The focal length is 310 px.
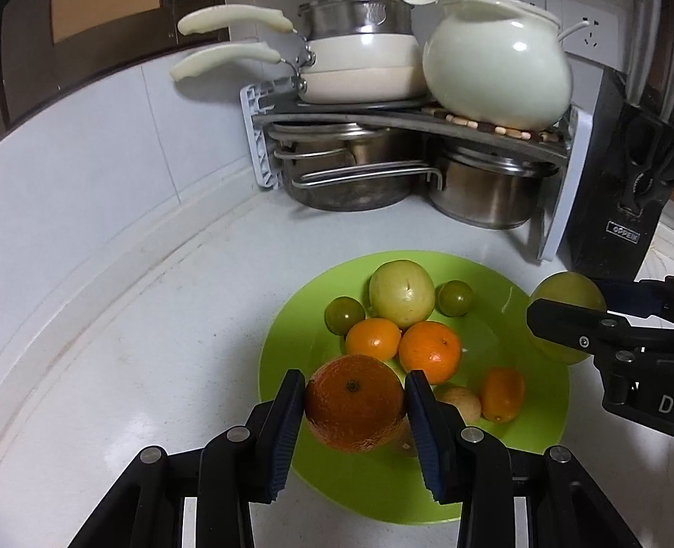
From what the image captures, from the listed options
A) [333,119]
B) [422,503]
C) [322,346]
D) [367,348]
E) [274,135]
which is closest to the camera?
[422,503]

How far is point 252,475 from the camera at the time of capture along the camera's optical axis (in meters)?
0.06

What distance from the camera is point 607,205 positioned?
0.665ft

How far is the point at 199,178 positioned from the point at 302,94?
0.574ft

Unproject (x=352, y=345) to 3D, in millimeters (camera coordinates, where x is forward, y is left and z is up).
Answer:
(194, -10, -46)

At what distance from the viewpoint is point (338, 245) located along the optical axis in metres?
0.33

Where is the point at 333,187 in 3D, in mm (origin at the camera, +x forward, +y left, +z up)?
(352, 5, 102)

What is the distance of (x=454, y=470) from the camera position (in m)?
0.06

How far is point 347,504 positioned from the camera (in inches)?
4.86

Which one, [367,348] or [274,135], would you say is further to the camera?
[274,135]

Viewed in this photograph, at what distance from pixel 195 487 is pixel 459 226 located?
35.4cm

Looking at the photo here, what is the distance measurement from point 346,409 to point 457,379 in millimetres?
126

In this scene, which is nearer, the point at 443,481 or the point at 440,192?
the point at 443,481

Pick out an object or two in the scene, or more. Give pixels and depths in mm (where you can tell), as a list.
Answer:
- pale green pot (498, 60): 178 mm
- lime-green plate (530, 409): 152 mm
- black knife block (625, 187)
- pale yellow-green apple (401, 293): 201 mm
- grey rack (407, 122): 262 mm

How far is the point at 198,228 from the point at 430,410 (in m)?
0.39

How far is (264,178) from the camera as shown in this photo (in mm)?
432

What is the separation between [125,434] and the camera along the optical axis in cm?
17.5

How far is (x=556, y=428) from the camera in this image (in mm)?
133
